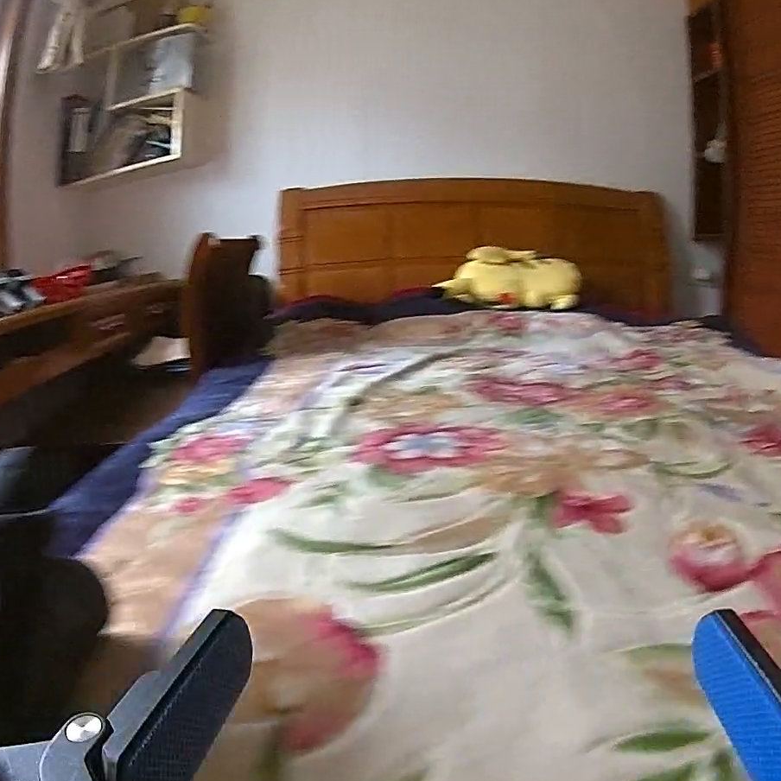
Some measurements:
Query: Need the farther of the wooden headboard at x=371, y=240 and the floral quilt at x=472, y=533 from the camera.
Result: The wooden headboard.
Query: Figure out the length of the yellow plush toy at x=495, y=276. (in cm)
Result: 37.2 cm.
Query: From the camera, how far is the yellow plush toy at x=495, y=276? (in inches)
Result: 59.4 in.
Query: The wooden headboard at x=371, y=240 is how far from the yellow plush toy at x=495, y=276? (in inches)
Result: 17.8 in.
